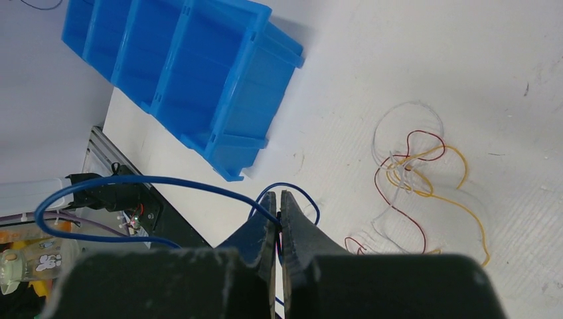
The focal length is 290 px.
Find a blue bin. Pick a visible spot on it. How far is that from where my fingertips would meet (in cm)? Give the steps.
Where the fingertips would meet: pixel (279, 196), depth ≈ 14.9 cm
Blue bin: pixel (220, 33), depth ≈ 45.6 cm
Forward = object depth - fingertip depth = 45.6 - 14.9 = 30.7 cm
Right of the fingertips ≈ -9.8 cm
Down from the fingertips ≈ -22.3 cm
Straight-line distance = sqrt(forward^2 + right^2 + down^2) = sqrt(30.7^2 + (-9.8)^2 + (-22.3)^2) = 39.2 cm
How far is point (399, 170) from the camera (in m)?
0.35
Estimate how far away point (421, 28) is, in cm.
33.7
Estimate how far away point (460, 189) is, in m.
0.31
